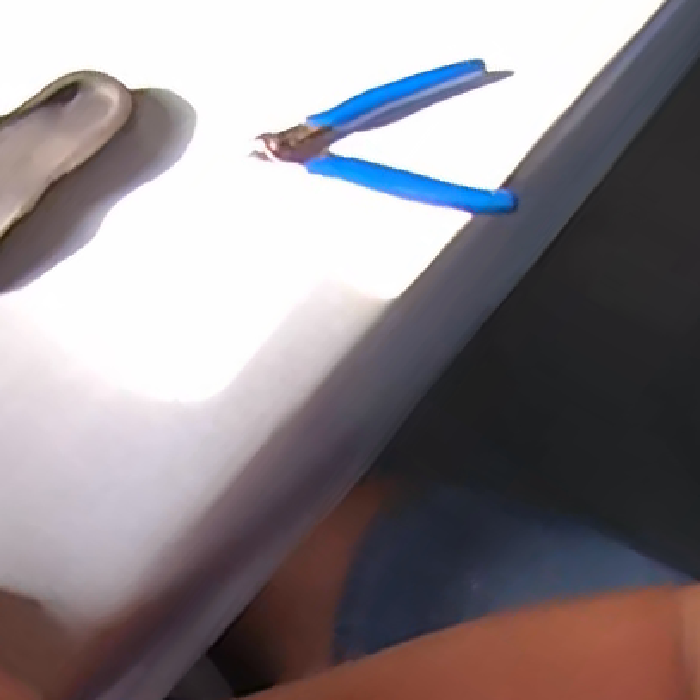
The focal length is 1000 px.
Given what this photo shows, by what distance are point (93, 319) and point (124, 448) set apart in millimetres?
60

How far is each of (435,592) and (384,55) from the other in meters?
0.33

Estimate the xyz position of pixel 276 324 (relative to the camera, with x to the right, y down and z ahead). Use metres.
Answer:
(-0.031, -0.011, 0.419)

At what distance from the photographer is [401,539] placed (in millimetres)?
544

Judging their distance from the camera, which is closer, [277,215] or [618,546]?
[277,215]

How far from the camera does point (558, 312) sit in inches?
57.06

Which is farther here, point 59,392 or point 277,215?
point 277,215

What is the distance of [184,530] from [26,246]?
0.14 meters

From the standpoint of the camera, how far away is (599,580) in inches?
20.82

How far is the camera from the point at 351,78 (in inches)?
25.26

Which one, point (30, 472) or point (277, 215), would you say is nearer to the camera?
point (30, 472)

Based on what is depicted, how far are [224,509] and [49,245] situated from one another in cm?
13.9

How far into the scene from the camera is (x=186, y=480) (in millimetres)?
378

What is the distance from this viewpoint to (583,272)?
138.0 cm

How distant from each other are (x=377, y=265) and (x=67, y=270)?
0.434 feet

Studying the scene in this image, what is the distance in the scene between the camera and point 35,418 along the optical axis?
385mm

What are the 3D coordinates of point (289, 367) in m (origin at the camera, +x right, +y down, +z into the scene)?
(-0.025, 0.007, 0.409)

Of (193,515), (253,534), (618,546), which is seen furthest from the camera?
(618,546)

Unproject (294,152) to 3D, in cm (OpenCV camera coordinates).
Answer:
(-2.5, -8.9, 45.1)

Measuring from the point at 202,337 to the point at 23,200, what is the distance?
96 millimetres

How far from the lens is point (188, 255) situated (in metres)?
0.42

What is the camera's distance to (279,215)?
43.9cm

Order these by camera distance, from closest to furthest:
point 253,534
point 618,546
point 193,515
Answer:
1. point 193,515
2. point 253,534
3. point 618,546
